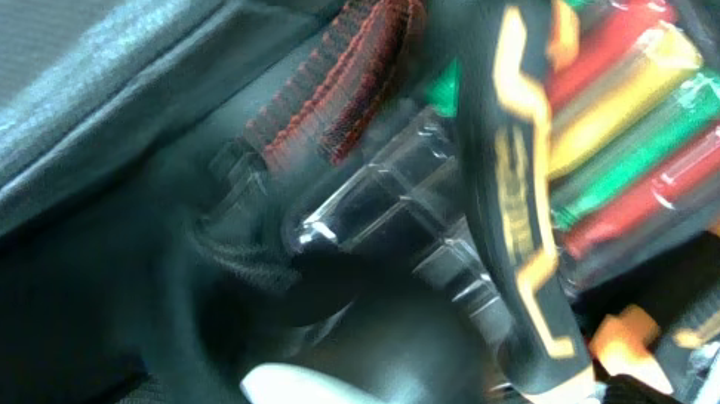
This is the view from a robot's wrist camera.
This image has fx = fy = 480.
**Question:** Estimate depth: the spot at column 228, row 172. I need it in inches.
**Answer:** 5.5 inches

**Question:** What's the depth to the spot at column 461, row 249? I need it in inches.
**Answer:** 5.6 inches

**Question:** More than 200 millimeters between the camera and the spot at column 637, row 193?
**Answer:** no

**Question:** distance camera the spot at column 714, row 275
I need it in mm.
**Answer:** 112 millimeters

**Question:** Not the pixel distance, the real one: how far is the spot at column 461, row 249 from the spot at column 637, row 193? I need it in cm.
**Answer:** 5.0 centimeters

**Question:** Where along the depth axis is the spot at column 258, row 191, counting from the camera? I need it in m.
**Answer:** 0.140 meters

